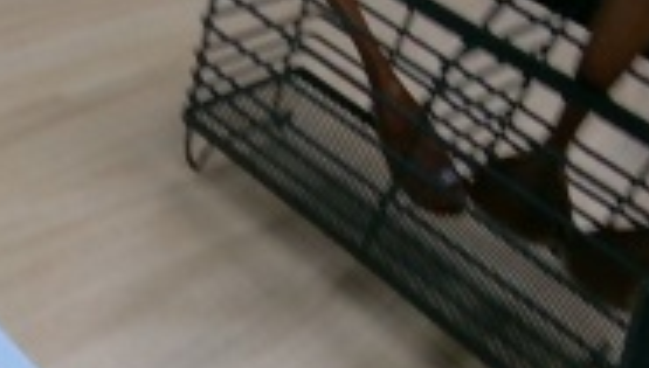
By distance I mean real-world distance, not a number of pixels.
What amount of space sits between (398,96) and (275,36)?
18.2 centimetres

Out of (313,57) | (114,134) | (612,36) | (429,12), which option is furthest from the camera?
(313,57)

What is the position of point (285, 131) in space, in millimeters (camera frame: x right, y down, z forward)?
(-21, -26, 400)

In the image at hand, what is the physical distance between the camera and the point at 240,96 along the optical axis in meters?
0.361

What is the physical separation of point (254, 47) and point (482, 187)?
0.655 ft

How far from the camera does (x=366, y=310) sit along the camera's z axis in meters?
0.320

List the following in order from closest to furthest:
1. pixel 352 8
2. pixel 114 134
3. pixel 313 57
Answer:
pixel 352 8 < pixel 114 134 < pixel 313 57

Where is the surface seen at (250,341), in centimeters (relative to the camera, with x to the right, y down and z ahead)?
(-2.8, 6.0, 28.6)

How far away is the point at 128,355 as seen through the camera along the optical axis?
0.263 metres

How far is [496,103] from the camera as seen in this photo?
1.625 feet

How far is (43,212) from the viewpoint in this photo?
0.306 metres

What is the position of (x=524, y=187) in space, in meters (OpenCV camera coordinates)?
(0.067, 0.002, 0.284)

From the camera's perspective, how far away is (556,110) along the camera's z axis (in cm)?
51.4

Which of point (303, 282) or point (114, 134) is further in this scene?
point (114, 134)

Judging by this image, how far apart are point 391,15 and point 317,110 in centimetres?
16.4

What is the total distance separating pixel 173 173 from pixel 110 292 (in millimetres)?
84

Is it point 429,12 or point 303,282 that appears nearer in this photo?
point 429,12

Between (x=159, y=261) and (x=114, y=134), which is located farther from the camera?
(x=114, y=134)

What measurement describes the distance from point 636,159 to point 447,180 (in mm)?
219

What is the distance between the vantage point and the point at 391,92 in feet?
1.025

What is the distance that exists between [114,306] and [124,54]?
18.6 centimetres

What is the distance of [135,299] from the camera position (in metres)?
0.284

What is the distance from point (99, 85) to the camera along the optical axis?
39.0 cm
